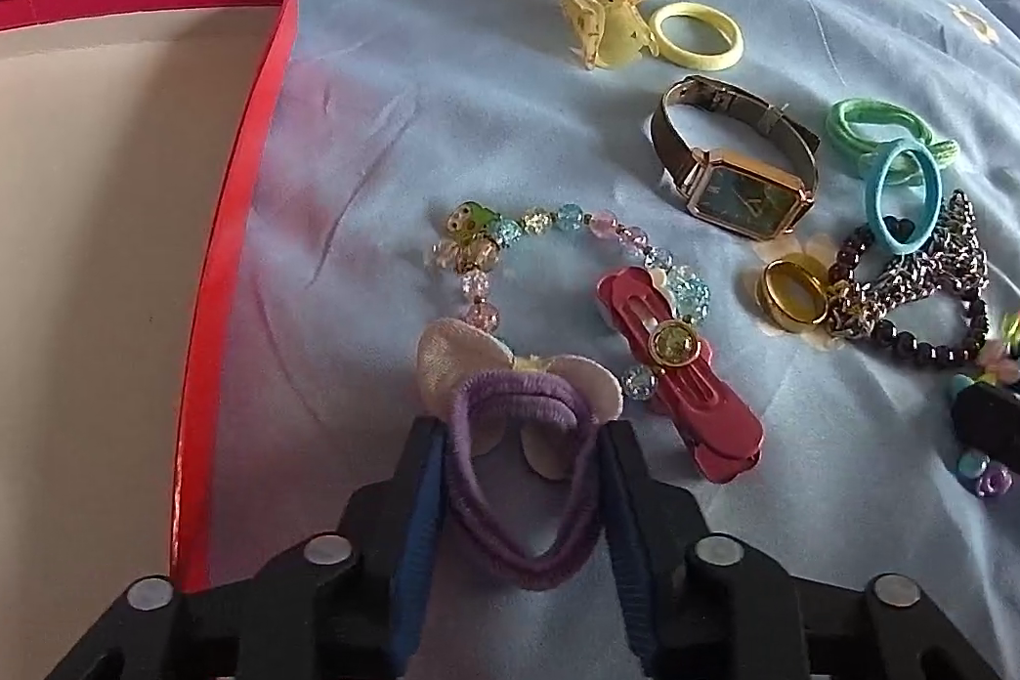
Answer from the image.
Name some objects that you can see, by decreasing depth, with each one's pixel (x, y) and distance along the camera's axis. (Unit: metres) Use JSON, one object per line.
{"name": "gold ring", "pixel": [731, 31], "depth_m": 0.217}
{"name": "green hair tie", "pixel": [858, 150], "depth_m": 0.191}
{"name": "beaded bracelet", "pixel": [954, 261], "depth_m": 0.174}
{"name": "blue hair tie", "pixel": [885, 157], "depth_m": 0.171}
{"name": "wristwatch", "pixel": [745, 196], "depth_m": 0.170}
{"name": "gold ring", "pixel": [792, 290], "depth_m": 0.164}
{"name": "beaded bracelet", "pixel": [475, 241], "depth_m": 0.159}
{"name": "red hair clip", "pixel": [724, 437], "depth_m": 0.123}

